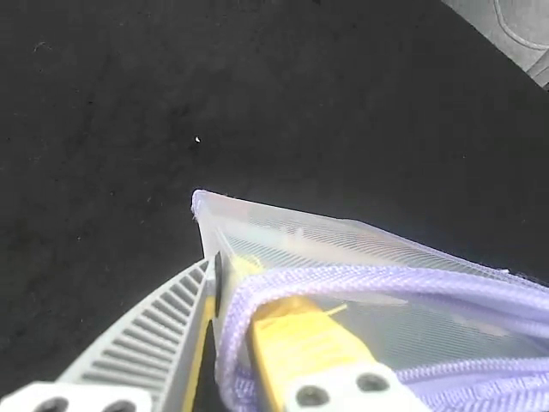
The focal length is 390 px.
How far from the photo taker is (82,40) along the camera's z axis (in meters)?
0.297

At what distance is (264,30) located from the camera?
320 mm

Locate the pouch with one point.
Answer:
(360, 249)

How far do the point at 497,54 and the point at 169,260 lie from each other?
1.102 feet

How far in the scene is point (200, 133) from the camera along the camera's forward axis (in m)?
0.301

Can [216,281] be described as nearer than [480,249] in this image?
Yes

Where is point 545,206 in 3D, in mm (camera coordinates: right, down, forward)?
(245, 5, 341)

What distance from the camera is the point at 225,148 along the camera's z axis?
303 millimetres

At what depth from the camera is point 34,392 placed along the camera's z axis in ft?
0.231

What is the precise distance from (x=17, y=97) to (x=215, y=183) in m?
0.155

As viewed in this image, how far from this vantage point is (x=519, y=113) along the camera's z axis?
1.143 feet

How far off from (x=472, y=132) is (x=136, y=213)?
11.27 inches

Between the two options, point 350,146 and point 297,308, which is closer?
point 297,308

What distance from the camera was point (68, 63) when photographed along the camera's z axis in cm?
29.3

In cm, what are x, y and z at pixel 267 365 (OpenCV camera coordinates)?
(0.1, 3.5, 8.4)

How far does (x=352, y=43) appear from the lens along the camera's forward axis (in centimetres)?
33.1

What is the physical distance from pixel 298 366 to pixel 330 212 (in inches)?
9.26
